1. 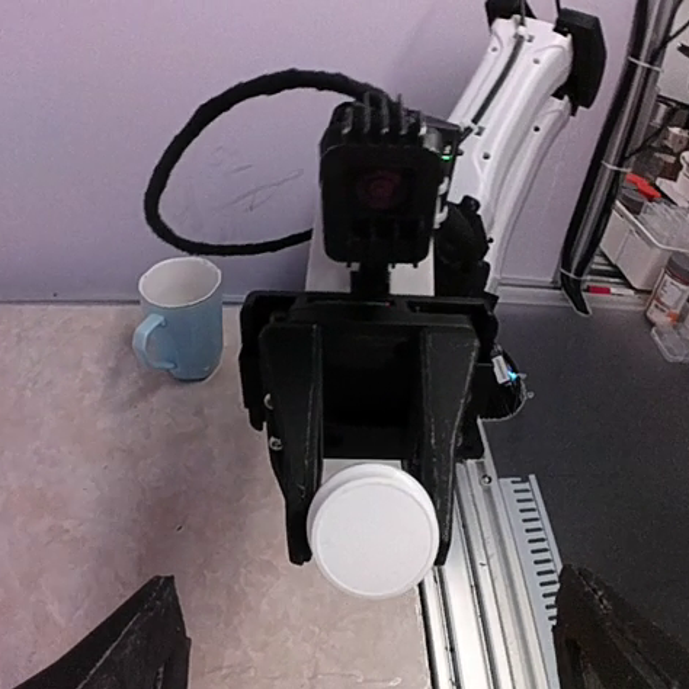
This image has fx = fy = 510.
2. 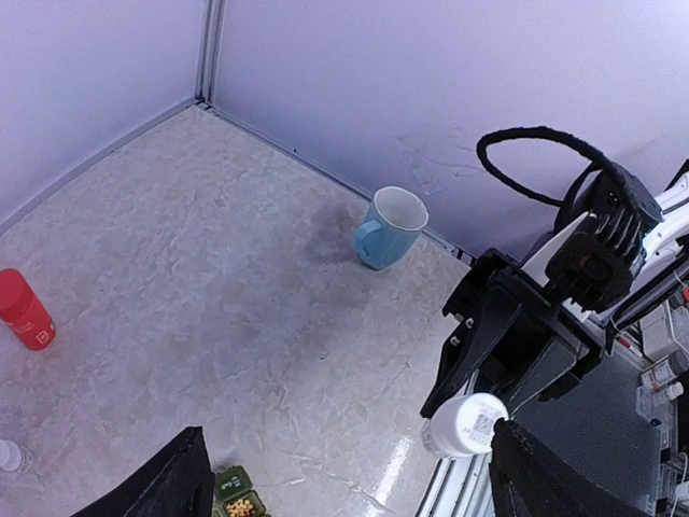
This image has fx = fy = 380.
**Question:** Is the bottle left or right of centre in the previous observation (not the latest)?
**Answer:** Right.

